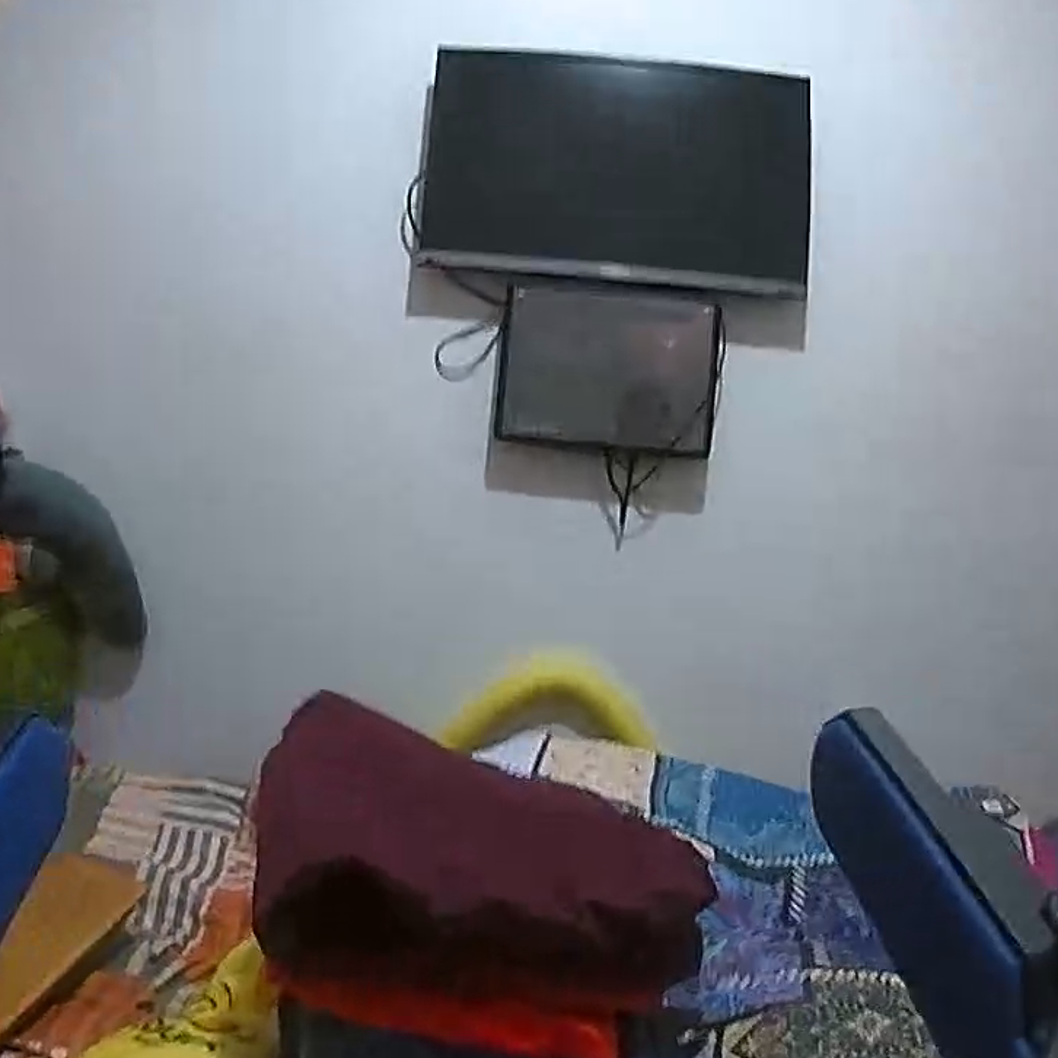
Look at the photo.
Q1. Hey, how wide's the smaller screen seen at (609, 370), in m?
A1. 0.410 m

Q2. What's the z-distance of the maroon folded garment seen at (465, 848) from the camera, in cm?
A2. 47.6 cm

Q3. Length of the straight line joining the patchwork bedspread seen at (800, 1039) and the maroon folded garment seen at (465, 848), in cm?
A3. 32.6 cm

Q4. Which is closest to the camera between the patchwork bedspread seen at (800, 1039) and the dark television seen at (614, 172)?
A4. the patchwork bedspread

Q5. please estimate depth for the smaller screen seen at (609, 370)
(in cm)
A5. 159.1 cm

